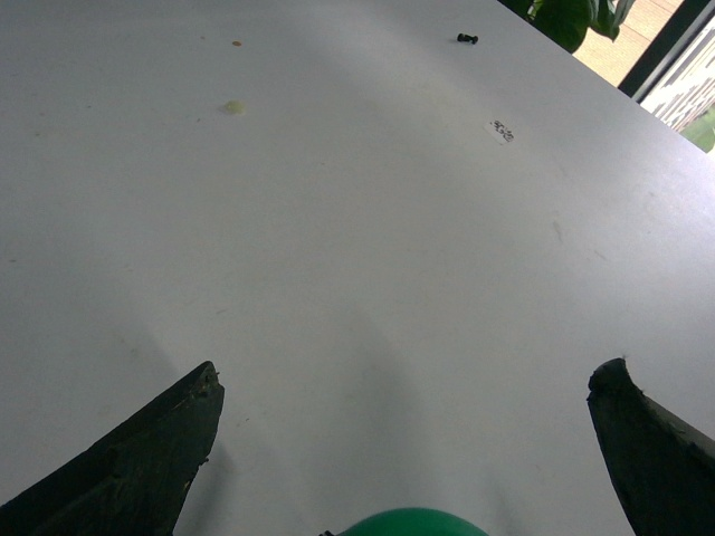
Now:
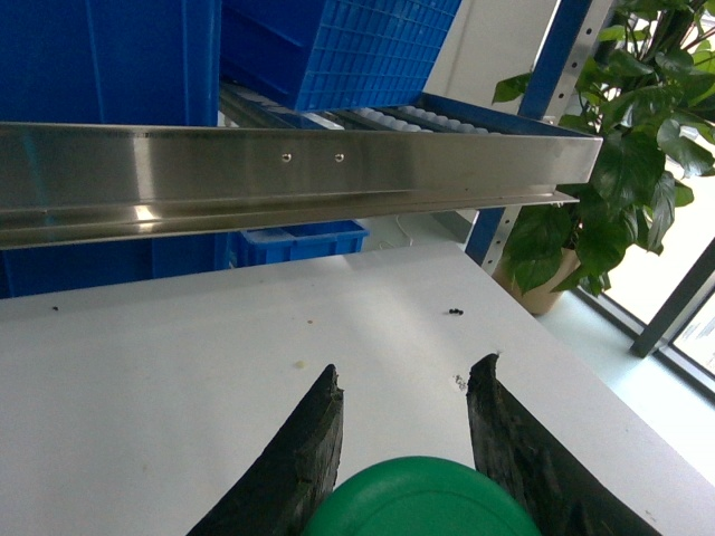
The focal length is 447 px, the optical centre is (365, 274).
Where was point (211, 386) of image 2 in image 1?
[49, 148]
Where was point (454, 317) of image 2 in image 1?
[466, 47]
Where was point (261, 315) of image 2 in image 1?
[138, 30]
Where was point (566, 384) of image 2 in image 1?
[636, 131]
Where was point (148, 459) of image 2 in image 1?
out of view
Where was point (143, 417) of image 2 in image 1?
out of view
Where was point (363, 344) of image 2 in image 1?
[340, 78]
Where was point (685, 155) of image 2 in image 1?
out of view
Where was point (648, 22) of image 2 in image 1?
out of view
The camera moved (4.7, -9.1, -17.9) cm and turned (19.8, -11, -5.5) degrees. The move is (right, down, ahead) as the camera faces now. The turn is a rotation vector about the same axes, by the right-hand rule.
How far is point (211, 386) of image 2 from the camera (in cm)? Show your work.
Same point in image 1: (49, 148)
Lens distortion: small
With the camera's turn undone = (49, 148) rotated by (-19.8, 11, 5.5) degrees = (178, 289)
Disparity in y = 289 - 386 = -97 px
Pixels from centre = 289 - 274 = 15 px
Depth = (focal length * move down - pixels from centre * move ahead) / disparity = (447 * (-9.1) - 15 * (-17.9)) / (-97) = (-4067.7 - (-268.5)) / (-97) = -3799.2 / (-97) = 39.2 cm
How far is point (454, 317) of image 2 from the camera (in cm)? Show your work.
Same point in image 1: (466, 47)
Lens distortion: small
With the camera's turn undone = (466, 47) rotated by (-19.8, 11, 5.5) degrees = (560, 224)
Disparity in x = 560 - 454 = 106 px
Pixels from centre = 560 - 365 = 195 px
Depth = (focal length * move right - pixels from centre * move ahead) / disparity = (447 * 4.7 - 195 * (-17.9)) / 106 = (2100.9 - (-3490.5)) / 106 = 5591.4 / 106 = 52.7 cm
